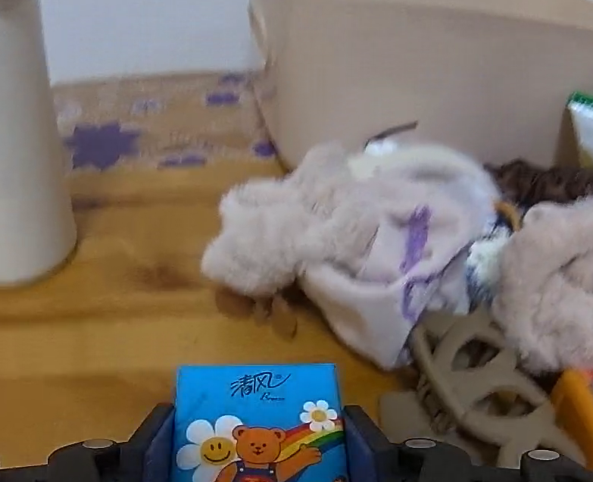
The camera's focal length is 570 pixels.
Prompt: Which would the camera see as farther away: the blue tissue pack located at x=258, y=455 or the wooden table located at x=35, y=364?
Response: wooden table

Prompt: Does the point at x=487, y=88 or the point at x=518, y=5 sit farther from the camera?
Response: point at x=518, y=5

Prompt: Compute the depth of the point at x=513, y=481 in camera coordinates. [m] No need to be exact. Number only.
Response: 0.09

Prompt: closer one? the point at x=17, y=340 / the point at x=112, y=283
Response: point at x=17, y=340

